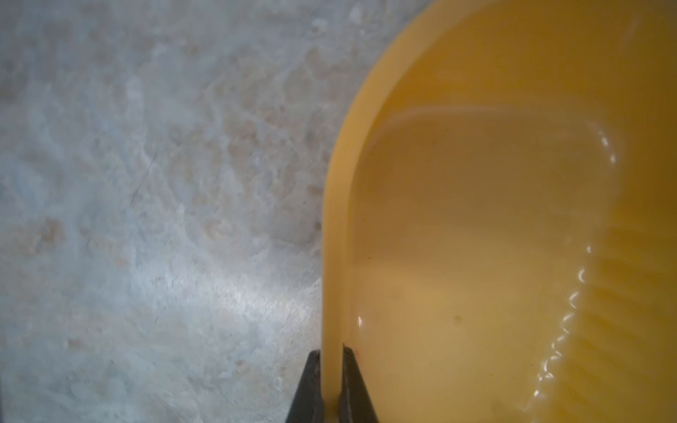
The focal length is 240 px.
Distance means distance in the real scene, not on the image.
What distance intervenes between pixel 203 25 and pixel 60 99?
0.074 m

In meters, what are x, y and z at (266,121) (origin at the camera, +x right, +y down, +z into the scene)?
(-0.030, -0.046, 0.115)

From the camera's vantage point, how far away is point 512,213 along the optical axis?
0.387ft

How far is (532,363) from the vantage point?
0.452ft

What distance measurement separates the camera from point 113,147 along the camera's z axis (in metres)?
0.115

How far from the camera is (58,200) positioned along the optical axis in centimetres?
12.0

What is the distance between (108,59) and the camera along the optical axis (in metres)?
0.107

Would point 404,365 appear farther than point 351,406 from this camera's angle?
Yes

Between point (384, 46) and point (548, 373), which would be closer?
point (384, 46)

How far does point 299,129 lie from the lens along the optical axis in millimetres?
117

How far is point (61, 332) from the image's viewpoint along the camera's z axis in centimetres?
13.8

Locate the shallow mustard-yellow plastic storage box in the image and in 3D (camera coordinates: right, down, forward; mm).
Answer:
(476, 220), at (74, -2, 118)

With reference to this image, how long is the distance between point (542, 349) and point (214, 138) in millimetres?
210

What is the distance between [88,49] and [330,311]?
149 millimetres

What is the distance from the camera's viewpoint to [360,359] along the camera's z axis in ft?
0.433

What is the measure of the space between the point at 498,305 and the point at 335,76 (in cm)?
14.0

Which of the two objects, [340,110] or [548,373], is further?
[548,373]

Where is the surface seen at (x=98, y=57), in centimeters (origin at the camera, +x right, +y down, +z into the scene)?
(-10.3, -7.0, 10.6)
